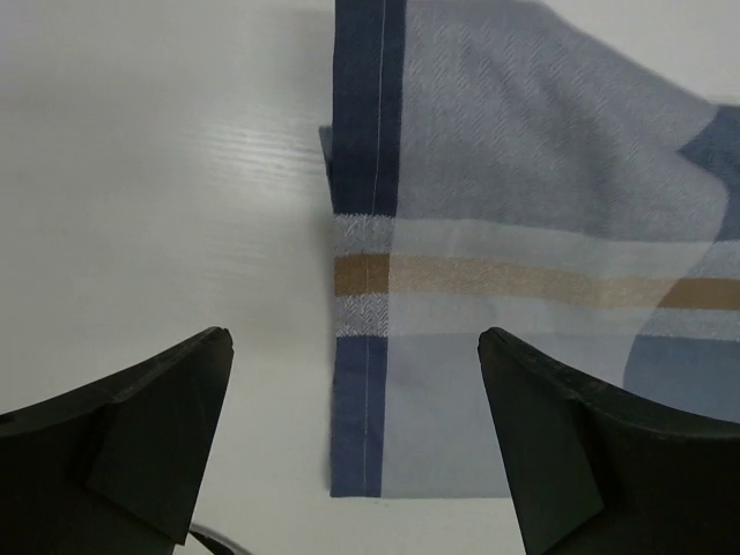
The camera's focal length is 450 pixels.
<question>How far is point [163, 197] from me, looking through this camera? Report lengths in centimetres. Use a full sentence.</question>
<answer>Point [163, 197] lies at roughly 24.3 cm from the camera.</answer>
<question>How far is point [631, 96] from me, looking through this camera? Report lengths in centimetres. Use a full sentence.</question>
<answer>Point [631, 96] lies at roughly 23.1 cm from the camera.</answer>
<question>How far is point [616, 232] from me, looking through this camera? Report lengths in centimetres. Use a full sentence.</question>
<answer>Point [616, 232] lies at roughly 24.9 cm from the camera.</answer>
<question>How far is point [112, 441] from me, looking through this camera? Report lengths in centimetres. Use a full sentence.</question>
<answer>Point [112, 441] lies at roughly 8.1 cm from the camera.</answer>
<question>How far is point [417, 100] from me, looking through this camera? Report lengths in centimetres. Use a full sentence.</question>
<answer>Point [417, 100] lies at roughly 23.0 cm from the camera.</answer>
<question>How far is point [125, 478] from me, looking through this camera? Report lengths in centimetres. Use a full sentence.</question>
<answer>Point [125, 478] lies at roughly 8.5 cm from the camera.</answer>
